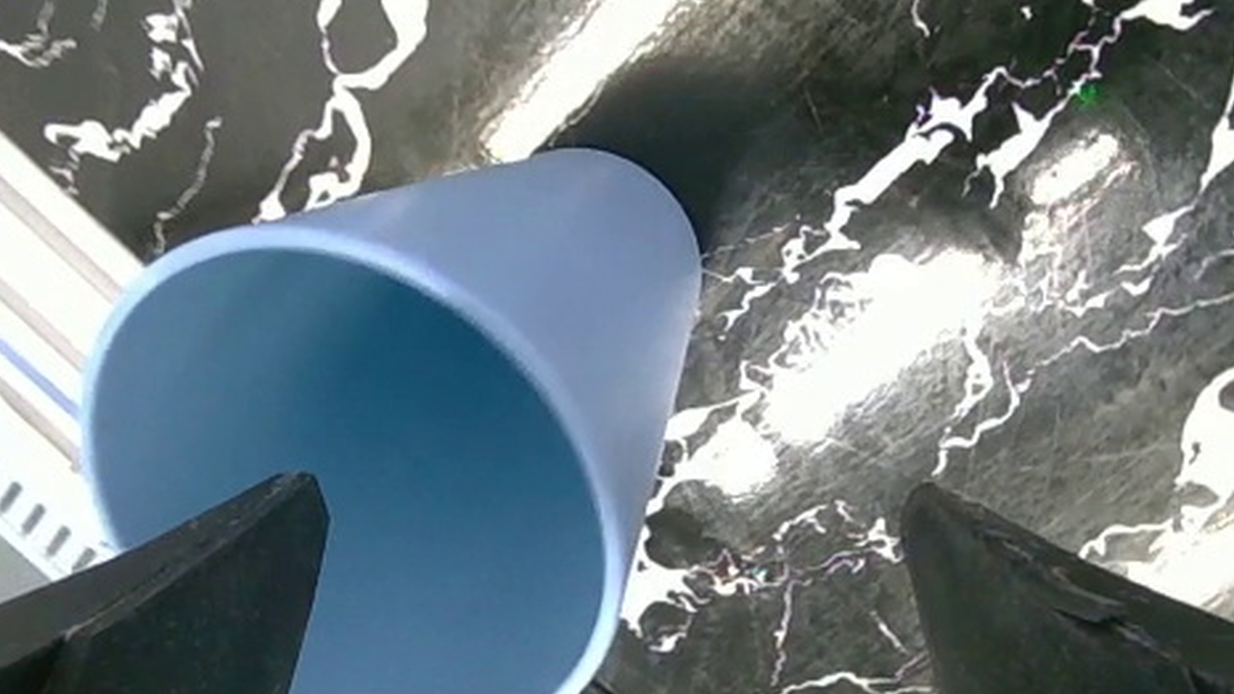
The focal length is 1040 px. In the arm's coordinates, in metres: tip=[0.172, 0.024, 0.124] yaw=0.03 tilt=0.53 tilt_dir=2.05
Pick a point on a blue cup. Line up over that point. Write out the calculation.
Blue cup: pixel (459, 297)
Where the gripper would land: (612, 514)
Offset right in the image: about -0.017 m
Offset up in the image: about 0.036 m
Image right, in the arm's axes = (cos(yaw), sin(yaw)) = (cos(0.03), sin(0.03)) = (1.000, 0.030)
Image up, in the arm's axes = (-sin(yaw), cos(yaw)) = (-0.030, 1.000)
Move = offset right * image right + offset up * image up = -0.017 * (1.000, 0.030) + 0.036 * (-0.030, 1.000) = (-0.018, 0.035) m
Target = tip + move = (0.172, 0.024) + (-0.018, 0.035) = (0.154, 0.059) m
Length of the move = sqrt((-0.018)^2 + 0.035^2) = 0.039 m
Already lined up (within 0.02 m)? 0.039 >= 0.02, so no
